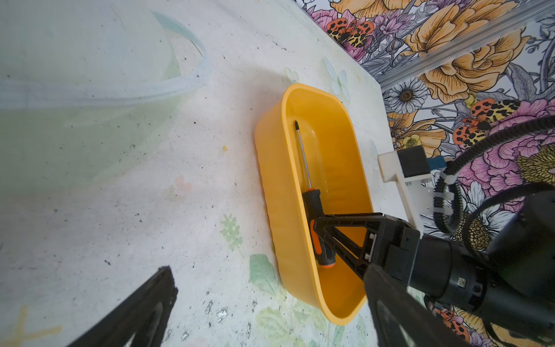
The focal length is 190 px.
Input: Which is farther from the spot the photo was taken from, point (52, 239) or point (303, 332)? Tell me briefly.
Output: Farther: point (303, 332)
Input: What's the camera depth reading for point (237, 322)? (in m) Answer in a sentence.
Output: That's 0.192 m.
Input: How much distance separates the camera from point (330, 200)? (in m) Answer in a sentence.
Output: The depth is 0.339 m.
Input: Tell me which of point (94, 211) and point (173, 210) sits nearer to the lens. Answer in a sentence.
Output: Point (94, 211) is the nearer one.
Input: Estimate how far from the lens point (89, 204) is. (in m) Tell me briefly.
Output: Close to 0.140 m.
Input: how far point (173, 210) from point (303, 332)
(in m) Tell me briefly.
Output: roughly 0.215 m
